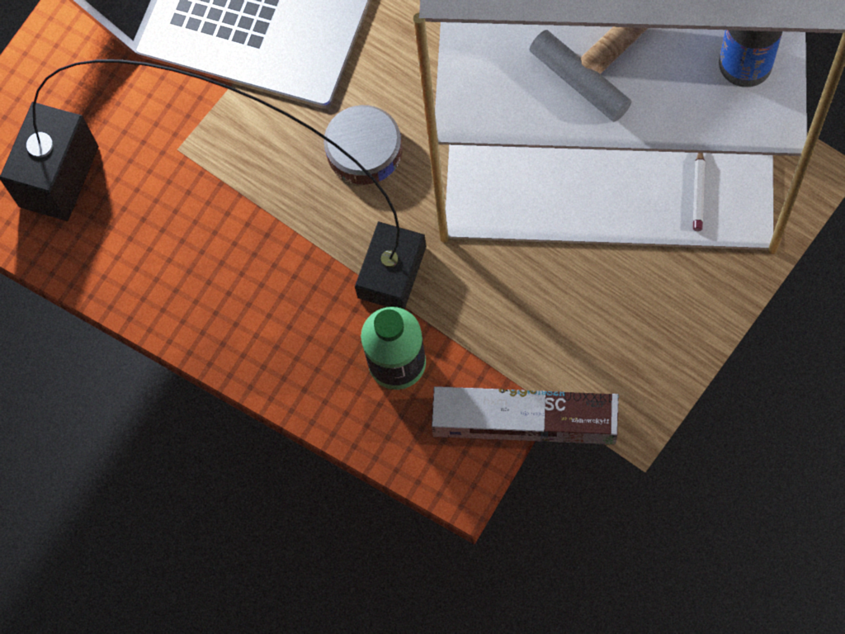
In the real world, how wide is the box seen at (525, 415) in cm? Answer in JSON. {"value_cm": 5}
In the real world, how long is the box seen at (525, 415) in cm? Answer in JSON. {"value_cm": 19}
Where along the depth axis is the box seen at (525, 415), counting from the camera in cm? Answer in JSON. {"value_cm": 185}
